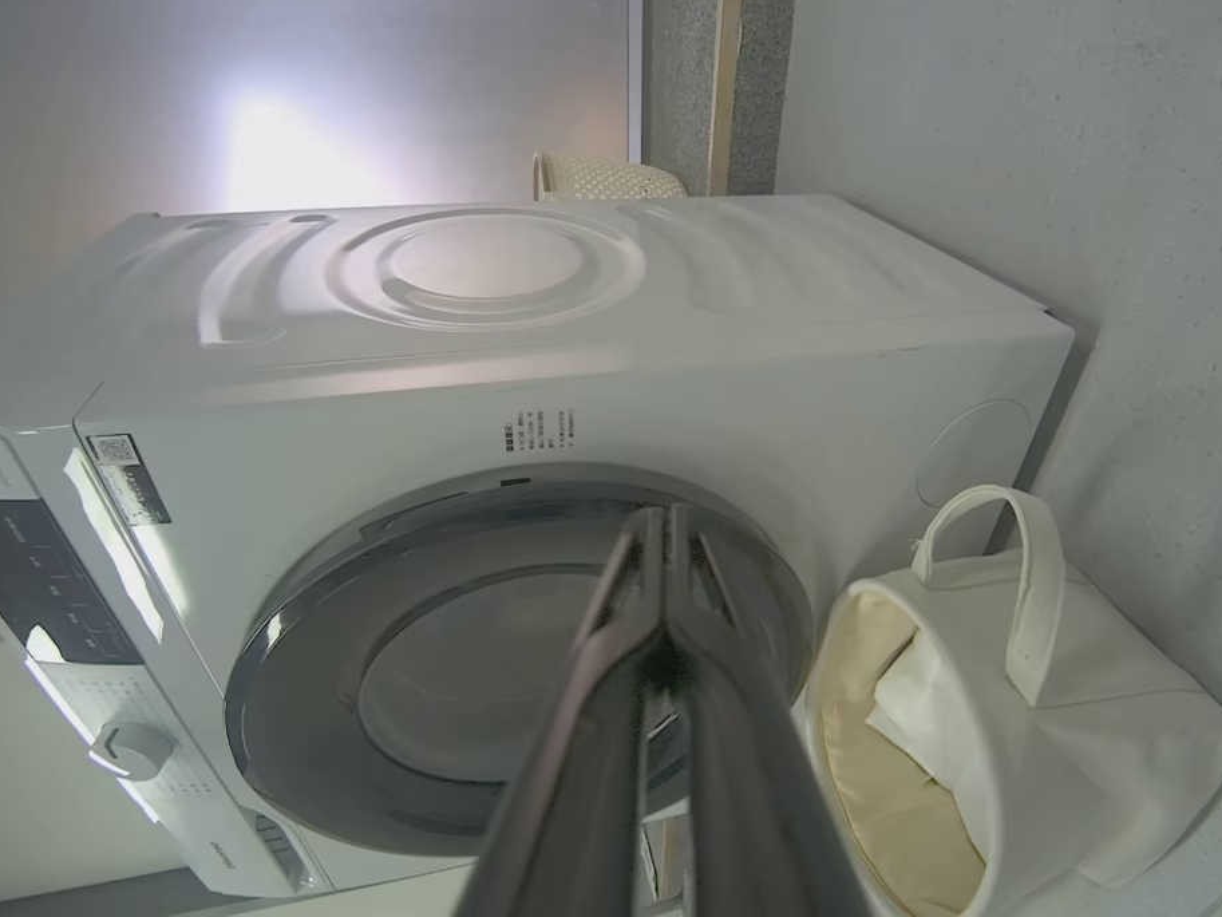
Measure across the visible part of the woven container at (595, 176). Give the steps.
Physical span ≈ 20.1 cm
Edges: (533, 176), (675, 176)
Span in pixels = 675 - 533 = 142 px
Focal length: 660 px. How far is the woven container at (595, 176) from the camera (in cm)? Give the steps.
Depth = focal length · physical span / span in pixels = 660 · 20.1 / 142 = 93.4 cm
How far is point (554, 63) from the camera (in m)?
1.035
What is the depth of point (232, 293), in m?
0.461
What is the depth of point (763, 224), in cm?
65.7
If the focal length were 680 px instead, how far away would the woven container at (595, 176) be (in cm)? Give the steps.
Depth = focal length · physical span / span in pixels = 680 · 20.1 / 142 = 96.3 cm
